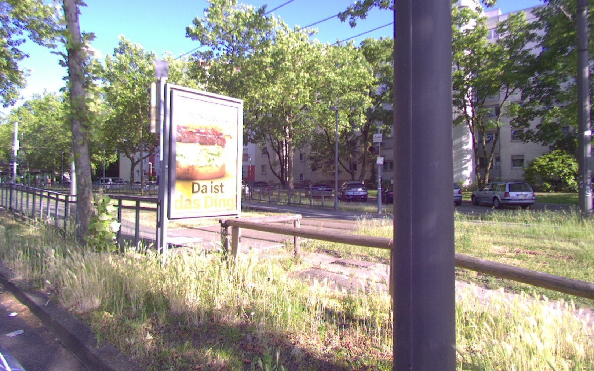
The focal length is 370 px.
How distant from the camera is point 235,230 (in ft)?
33.4

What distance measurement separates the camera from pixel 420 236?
8685mm

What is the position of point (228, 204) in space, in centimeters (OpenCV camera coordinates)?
(-115, 30, 608)

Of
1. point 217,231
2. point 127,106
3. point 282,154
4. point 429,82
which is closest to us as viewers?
point 429,82

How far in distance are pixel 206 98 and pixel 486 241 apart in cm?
624

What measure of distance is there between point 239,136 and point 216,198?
1102mm

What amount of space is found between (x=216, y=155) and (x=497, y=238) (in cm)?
686

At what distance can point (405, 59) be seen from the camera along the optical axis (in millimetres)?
2052

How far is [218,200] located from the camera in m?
5.91

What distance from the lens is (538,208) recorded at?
1997cm

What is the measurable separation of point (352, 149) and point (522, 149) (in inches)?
711

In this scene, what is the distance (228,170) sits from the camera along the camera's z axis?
607 centimetres

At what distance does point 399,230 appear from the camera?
10.00 meters

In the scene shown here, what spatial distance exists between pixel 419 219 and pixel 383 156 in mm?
34488

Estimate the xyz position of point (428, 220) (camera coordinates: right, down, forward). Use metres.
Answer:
(4.50, 1.15, 12.69)

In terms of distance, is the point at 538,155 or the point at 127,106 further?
the point at 538,155

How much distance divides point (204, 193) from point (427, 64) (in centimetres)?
441

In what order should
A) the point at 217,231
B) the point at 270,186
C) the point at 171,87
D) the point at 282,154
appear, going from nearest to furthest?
the point at 171,87
the point at 217,231
the point at 270,186
the point at 282,154

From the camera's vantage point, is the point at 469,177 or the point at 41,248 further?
the point at 469,177

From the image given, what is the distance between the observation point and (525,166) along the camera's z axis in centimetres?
3786

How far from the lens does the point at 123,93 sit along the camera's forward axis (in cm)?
2804

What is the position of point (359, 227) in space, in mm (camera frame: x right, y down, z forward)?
(1900, 1241, 11241)

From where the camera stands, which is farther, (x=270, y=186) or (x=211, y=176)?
(x=270, y=186)
